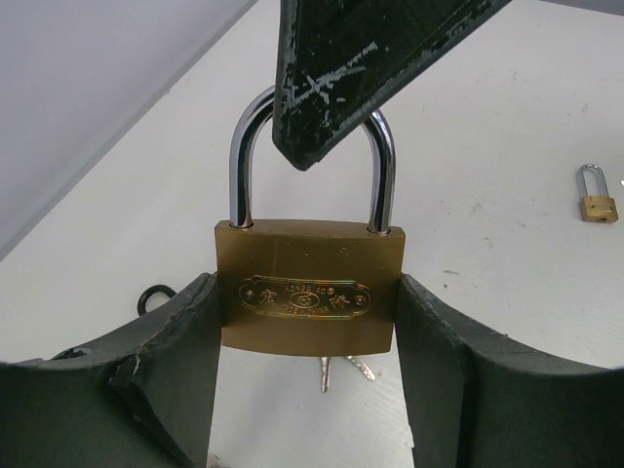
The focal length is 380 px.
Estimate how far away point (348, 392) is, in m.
0.345
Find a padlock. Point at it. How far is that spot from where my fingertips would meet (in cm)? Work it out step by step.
Where the fingertips would meet: pixel (312, 284), depth: about 14.9 cm
Padlock: pixel (308, 287), depth: about 13.5 cm
Ahead = object depth - fingertip depth = 13.5 - 14.9 = -1.4 cm
Right of the fingertips: about -0.1 cm
Down from the fingertips: about -0.1 cm
Total distance = sqrt(ahead^2 + right^2 + down^2) = sqrt((-1.4)^2 + (-0.1)^2 + (-0.1)^2) = 1.4 cm
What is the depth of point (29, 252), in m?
0.458
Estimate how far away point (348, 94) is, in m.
0.095
